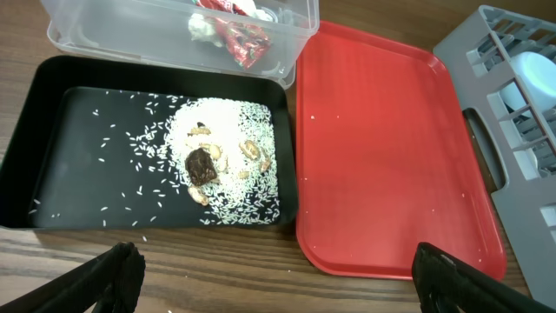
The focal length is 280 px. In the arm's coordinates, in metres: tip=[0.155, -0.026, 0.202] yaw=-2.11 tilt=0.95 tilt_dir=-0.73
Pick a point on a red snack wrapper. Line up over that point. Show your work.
Red snack wrapper: pixel (248, 40)
Going straight down, the gripper lands at: (219, 285)
Error right in the picture ≈ 0.000 m
Error up in the picture ≈ 0.268 m
Picture right, in the arm's axes = (cos(yaw), sin(yaw)) = (cos(-2.11), sin(-2.11)) = (-0.513, -0.858)
Picture up, in the arm's axes = (-sin(yaw), cos(yaw)) = (0.858, -0.513)
Move = error right × picture right + error up × picture up = 0.000 × (-0.513, -0.858) + 0.268 × (0.858, -0.513) = (0.230, -0.137) m
Goal = tip + move = (0.155, -0.026) + (0.230, -0.137) = (0.385, -0.163) m
Distance to move = √(0.230² + (-0.137)²) = 0.268 m
Lined up before moving (within 0.02 m)? 0.268 ≥ 0.02, so no
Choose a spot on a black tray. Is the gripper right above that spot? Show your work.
Black tray: pixel (49, 173)
Going straight down, the gripper lands at: (219, 285)
Error right in the picture ≈ -0.180 m
Error up in the picture ≈ 0.097 m
Picture right, in the arm's axes = (cos(yaw), sin(yaw)) = (cos(-2.11), sin(-2.11)) = (-0.513, -0.858)
Picture up, in the arm's axes = (-sin(yaw), cos(yaw)) = (0.858, -0.513)
Move = error right × picture right + error up × picture up = -0.180 × (-0.513, -0.858) + 0.097 × (0.858, -0.513) = (0.176, 0.105) m
Goal = tip + move = (0.155, -0.026) + (0.176, 0.105) = (0.331, 0.079) m
Distance to move = √(0.176² + 0.105²) = 0.205 m
Lined up (within 0.02 m)? 0.205 ≥ 0.02, so no
